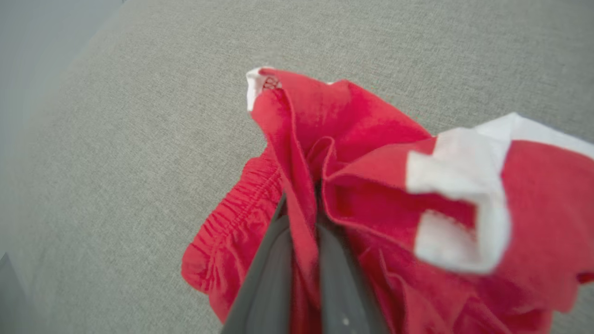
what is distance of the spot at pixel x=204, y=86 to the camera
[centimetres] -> 23.6 centimetres
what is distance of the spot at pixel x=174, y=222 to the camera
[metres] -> 0.182 metres
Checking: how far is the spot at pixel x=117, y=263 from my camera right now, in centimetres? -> 18.6 centimetres
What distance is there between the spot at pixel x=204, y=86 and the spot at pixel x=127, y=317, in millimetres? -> 212 millimetres
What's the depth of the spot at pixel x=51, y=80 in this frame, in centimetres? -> 37.4 centimetres
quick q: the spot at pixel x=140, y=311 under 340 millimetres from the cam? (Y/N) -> Y
